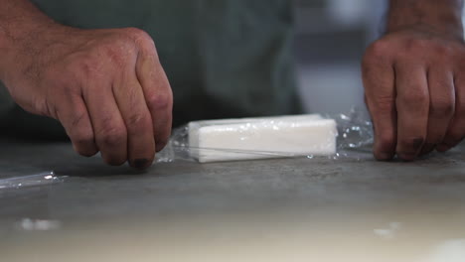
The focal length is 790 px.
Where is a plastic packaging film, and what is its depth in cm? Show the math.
Location: (270, 137)
Endpoints: (159, 153), (372, 131)
Apparent span = √((372 - 159)² + (153 - 131)²) = 214 px
Actual span ≈ 14.5 cm
Depth = focal length × actual span / apparent span = 790 × 14.5 / 214 = 53.5 cm
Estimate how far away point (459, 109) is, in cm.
51.6
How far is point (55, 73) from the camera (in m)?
0.473
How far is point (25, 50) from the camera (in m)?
0.499
